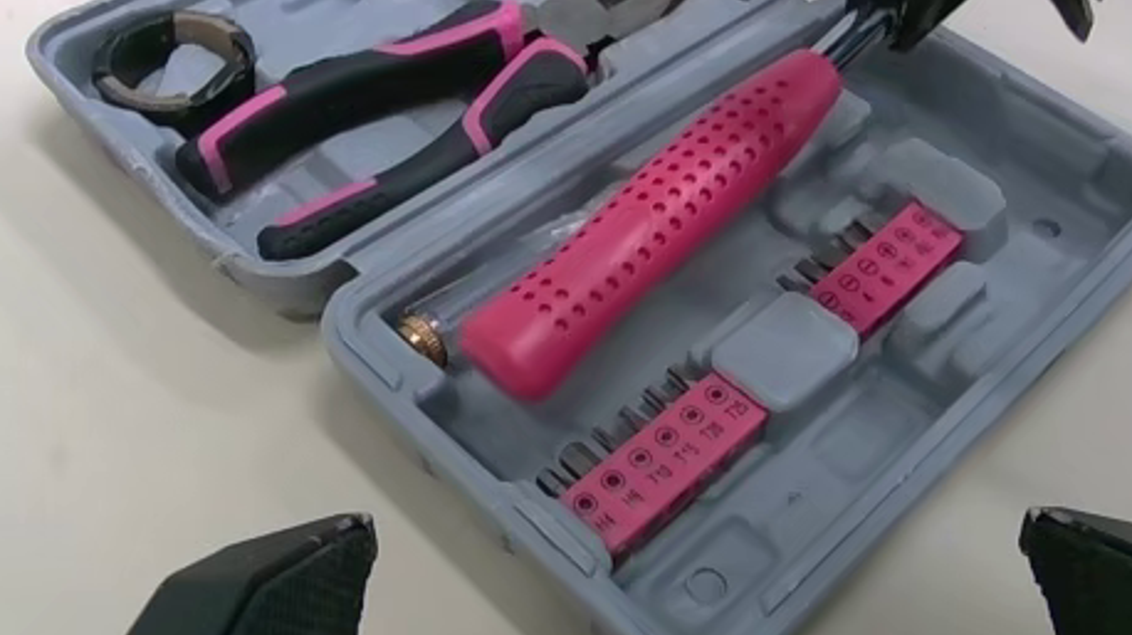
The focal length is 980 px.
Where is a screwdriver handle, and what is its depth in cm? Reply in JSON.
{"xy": [527, 334], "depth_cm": 19.1}
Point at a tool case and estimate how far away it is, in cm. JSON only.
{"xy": [1056, 206], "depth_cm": 25.4}
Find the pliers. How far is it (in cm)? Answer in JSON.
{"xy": [512, 53], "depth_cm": 27.0}
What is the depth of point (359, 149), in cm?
25.6
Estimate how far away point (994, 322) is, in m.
0.226
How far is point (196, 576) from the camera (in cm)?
7.6
